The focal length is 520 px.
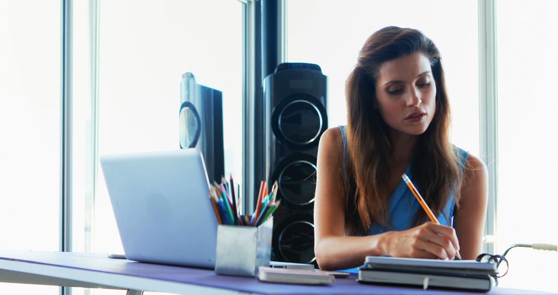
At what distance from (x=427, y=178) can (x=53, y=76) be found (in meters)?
1.78

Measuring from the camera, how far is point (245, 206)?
3.50 meters

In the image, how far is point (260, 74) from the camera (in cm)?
354

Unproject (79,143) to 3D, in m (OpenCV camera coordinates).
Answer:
(-0.97, -0.02, 2.51)

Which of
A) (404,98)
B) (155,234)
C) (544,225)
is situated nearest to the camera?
(155,234)

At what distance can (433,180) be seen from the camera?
1.55 m

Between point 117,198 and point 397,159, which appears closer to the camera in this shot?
point 117,198

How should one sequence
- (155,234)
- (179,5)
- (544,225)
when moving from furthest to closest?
1. (179,5)
2. (544,225)
3. (155,234)

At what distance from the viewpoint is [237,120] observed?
11.6 ft

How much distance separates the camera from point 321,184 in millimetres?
1543

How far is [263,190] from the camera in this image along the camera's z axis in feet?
3.10

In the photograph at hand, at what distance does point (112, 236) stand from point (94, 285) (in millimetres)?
1528

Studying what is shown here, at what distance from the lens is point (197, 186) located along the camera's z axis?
3.08 ft

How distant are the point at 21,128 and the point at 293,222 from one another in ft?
4.43

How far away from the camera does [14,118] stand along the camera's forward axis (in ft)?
7.52

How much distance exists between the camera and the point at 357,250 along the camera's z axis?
1.16 meters

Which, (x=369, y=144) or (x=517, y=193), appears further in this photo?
(x=517, y=193)

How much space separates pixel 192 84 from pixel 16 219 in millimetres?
1020

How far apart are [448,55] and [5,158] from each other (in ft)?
7.39

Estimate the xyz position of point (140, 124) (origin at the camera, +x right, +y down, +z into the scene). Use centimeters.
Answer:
(-75, -12, 281)

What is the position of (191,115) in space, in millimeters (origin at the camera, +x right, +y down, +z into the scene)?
(-437, -162, 2594)

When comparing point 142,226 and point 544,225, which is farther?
point 544,225

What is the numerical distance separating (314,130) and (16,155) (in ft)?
4.56
